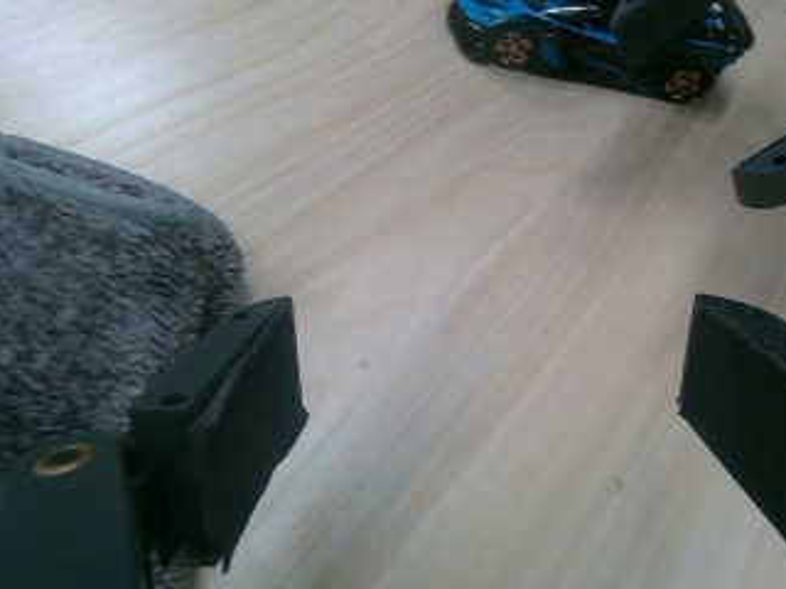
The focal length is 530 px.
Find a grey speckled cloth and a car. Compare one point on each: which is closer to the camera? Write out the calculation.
Grey speckled cloth: pixel (79, 266), depth ≈ 12.6 cm
Car: pixel (561, 40), depth ≈ 25.4 cm
Depths: 12.6 < 25.4
Answer: grey speckled cloth
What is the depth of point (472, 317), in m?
0.186
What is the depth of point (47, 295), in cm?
12.1
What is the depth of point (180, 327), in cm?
13.3
